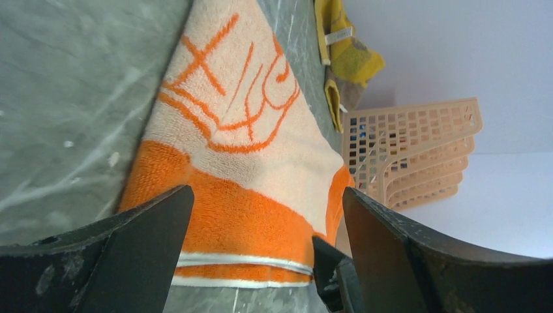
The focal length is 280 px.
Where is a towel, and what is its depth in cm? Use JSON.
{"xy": [235, 143], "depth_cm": 19.4}
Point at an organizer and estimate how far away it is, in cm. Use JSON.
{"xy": [407, 147], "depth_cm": 57.8}
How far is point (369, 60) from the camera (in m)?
0.505
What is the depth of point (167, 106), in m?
0.144
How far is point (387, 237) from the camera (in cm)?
8.9
